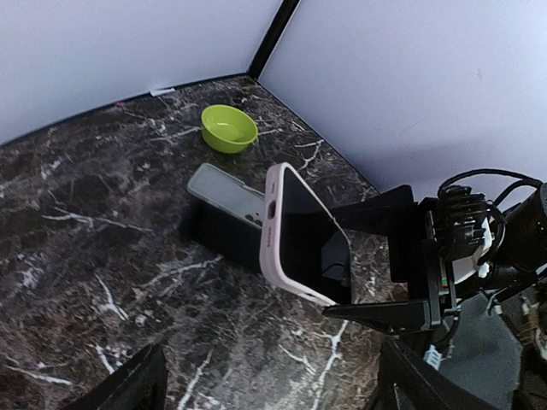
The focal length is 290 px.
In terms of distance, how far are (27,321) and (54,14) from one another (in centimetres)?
43.1

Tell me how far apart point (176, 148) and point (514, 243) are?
1.698ft

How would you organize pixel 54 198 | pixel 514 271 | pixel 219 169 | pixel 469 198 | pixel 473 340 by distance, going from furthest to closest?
pixel 473 340
pixel 219 169
pixel 54 198
pixel 514 271
pixel 469 198

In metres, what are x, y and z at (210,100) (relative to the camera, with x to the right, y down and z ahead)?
(-0.131, -0.246, 0.649)

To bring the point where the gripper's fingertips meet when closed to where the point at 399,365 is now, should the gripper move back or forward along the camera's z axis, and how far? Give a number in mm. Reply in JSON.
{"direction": "back", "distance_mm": 18}

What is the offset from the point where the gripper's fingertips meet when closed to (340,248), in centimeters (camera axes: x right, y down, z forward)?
(6.1, -1.7, 15.2)

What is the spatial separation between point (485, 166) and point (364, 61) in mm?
399

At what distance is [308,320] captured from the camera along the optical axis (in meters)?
0.424

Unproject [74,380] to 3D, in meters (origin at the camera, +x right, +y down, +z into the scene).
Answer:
(-0.219, 0.200, 0.244)

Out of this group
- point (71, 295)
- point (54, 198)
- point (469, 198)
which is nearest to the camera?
point (469, 198)

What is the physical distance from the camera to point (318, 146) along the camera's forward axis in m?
0.719

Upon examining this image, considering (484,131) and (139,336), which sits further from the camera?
(484,131)

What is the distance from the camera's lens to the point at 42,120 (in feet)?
1.379

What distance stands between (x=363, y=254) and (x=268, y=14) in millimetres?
660

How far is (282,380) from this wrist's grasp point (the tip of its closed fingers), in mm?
317

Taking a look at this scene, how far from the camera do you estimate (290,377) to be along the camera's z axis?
35.7cm

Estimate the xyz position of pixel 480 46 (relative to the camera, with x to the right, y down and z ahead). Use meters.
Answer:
(0.474, -0.352, 0.461)

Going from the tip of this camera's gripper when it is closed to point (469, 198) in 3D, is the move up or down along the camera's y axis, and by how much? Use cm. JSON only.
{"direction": "up", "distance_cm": 5.8}

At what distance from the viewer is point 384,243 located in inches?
23.90

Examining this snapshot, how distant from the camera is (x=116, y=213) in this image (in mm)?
392

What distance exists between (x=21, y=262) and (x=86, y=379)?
0.172 metres

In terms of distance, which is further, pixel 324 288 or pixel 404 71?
pixel 404 71

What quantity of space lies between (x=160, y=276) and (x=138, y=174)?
0.584 ft

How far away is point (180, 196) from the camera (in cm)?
46.0

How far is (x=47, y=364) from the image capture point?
237 mm

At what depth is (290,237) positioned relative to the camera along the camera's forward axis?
163 mm
